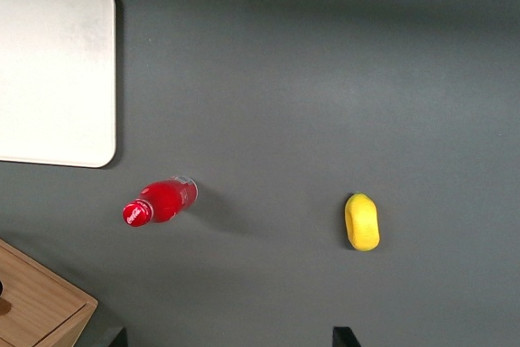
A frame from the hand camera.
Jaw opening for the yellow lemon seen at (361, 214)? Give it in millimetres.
~42 millimetres
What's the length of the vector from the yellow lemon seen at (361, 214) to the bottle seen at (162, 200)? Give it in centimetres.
~26.9 centimetres
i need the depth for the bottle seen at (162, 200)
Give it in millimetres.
~412 millimetres
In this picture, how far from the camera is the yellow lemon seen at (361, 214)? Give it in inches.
~19.0 inches
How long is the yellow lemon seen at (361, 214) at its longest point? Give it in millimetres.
~83 millimetres
